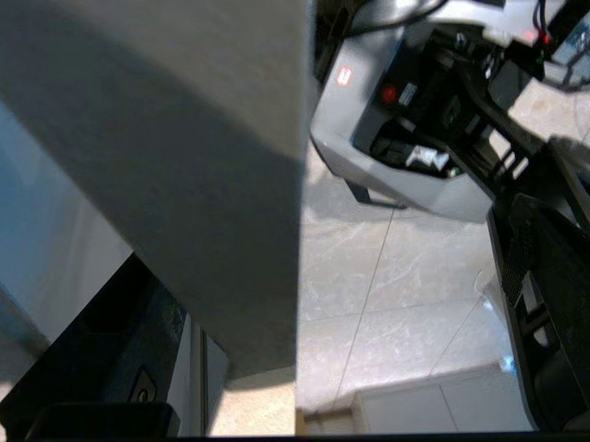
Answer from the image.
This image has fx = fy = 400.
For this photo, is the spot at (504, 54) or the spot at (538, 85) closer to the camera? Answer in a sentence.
That's the spot at (504, 54).

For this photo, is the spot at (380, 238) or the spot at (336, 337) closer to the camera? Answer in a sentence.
That's the spot at (380, 238).

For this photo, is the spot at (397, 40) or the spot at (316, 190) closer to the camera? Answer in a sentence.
That's the spot at (397, 40).

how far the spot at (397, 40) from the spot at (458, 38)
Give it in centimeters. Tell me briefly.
About 21.6cm.

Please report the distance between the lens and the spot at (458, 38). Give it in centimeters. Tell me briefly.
Depth: 75.3cm.

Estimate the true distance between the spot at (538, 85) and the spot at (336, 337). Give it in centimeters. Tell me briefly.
Close to 128.8cm.

